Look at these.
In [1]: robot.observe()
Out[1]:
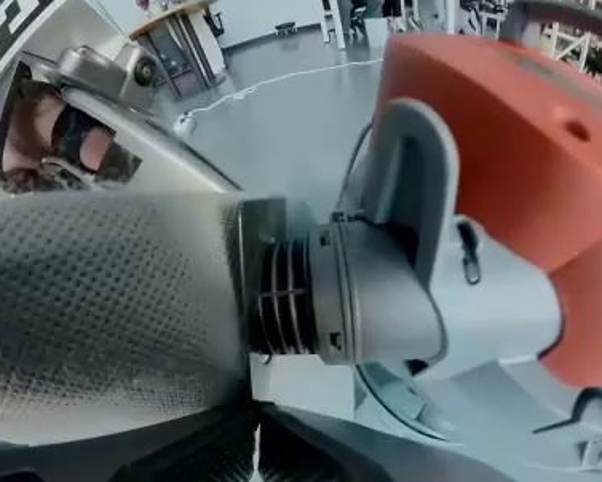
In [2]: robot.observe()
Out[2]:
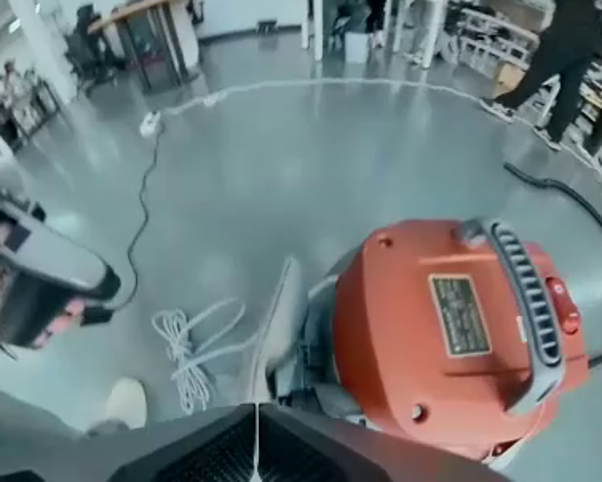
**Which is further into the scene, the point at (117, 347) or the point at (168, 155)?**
point at (168, 155)

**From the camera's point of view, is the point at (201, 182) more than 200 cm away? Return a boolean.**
false

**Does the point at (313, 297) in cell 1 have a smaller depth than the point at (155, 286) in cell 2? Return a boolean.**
true

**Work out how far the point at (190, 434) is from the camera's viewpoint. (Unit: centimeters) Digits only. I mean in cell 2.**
5.9

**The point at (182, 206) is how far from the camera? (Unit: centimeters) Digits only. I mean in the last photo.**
85.4

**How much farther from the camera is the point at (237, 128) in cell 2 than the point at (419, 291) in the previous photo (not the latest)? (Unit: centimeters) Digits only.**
117.1

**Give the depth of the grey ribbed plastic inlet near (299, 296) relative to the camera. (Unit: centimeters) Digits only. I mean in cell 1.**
8.0

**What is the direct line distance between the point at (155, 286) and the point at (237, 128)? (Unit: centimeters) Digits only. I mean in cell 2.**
98.2

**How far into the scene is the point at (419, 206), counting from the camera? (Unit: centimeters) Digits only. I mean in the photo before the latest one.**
8.0

